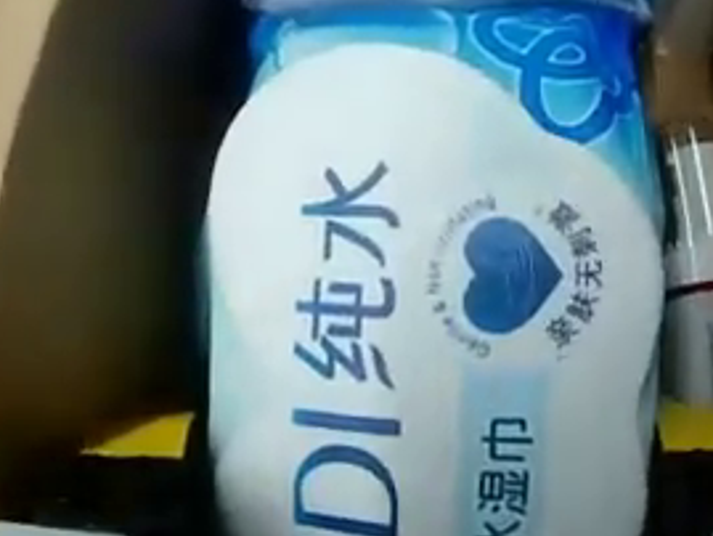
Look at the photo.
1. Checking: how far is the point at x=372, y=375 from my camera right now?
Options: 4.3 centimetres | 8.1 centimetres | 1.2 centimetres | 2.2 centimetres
8.1 centimetres
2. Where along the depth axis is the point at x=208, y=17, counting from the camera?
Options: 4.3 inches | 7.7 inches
4.3 inches
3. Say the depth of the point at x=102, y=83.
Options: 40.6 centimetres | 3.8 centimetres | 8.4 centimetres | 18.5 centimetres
8.4 centimetres
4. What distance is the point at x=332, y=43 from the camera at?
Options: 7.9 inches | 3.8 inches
3.8 inches
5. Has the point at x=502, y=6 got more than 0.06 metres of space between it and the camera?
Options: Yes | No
Yes
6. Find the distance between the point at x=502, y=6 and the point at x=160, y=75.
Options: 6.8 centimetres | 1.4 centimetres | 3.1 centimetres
6.8 centimetres
